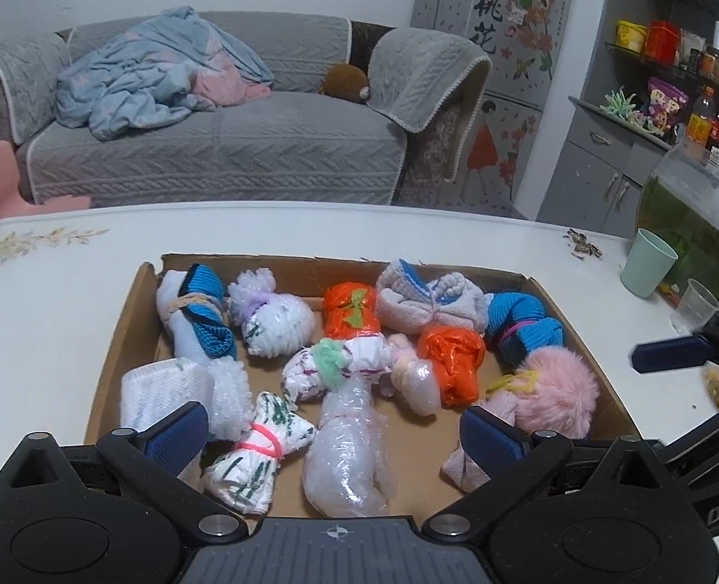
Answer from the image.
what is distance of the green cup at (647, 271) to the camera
About 17.4in.

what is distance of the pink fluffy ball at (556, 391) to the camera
About 8.3in.

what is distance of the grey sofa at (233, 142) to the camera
About 37.7in.

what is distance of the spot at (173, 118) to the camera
About 36.4in.

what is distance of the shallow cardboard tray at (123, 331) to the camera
About 7.4in.

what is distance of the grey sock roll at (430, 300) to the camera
About 10.8in.

